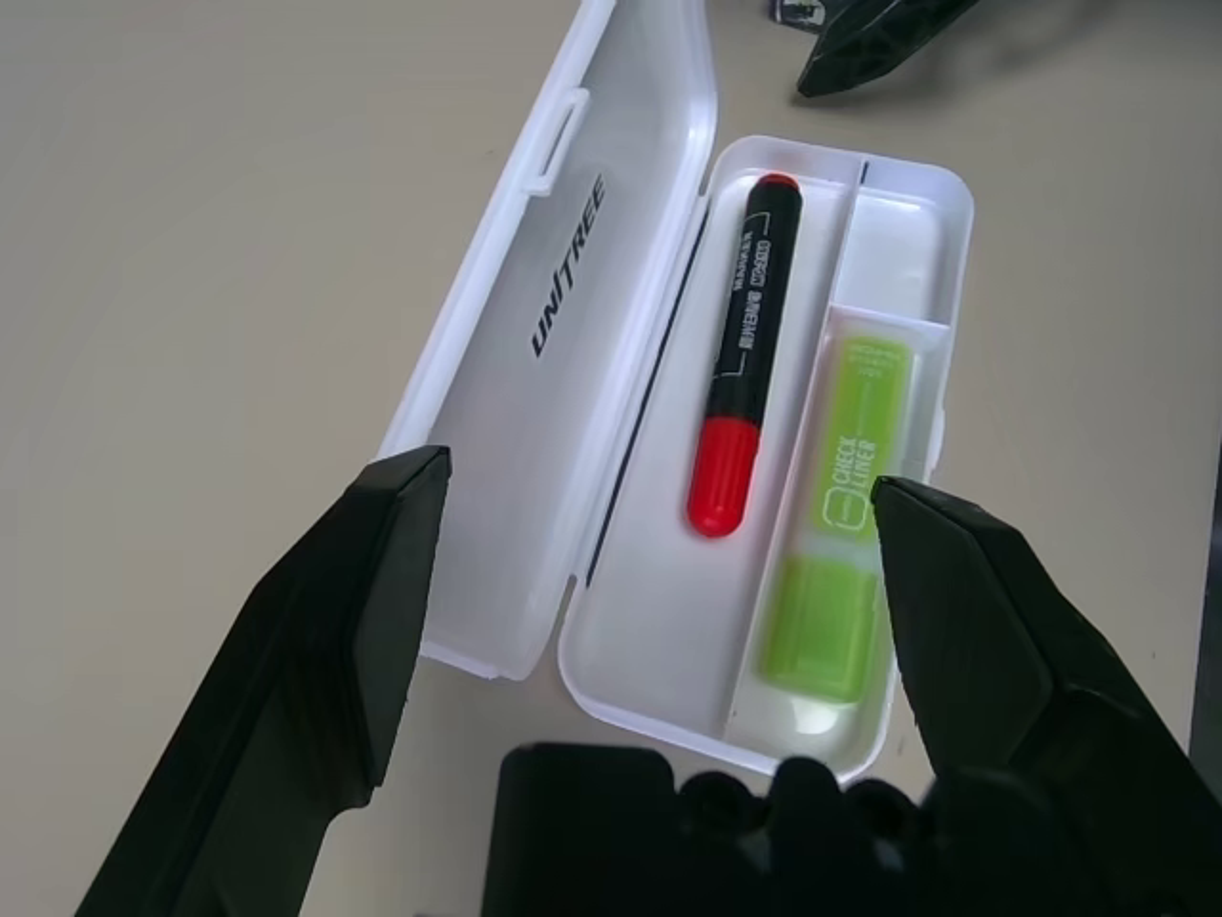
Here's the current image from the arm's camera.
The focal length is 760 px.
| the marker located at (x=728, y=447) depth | 21.9cm |
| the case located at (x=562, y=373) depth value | 20.0cm |
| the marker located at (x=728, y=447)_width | 1.6cm |
